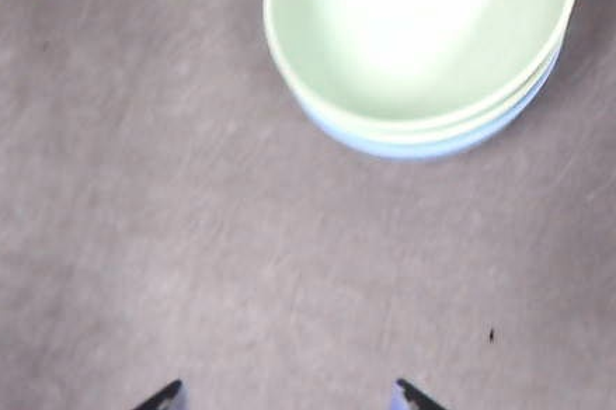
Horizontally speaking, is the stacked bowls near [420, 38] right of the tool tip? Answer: Yep
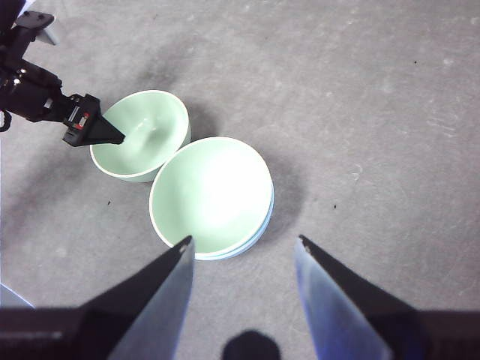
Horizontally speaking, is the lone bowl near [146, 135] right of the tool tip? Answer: Nope
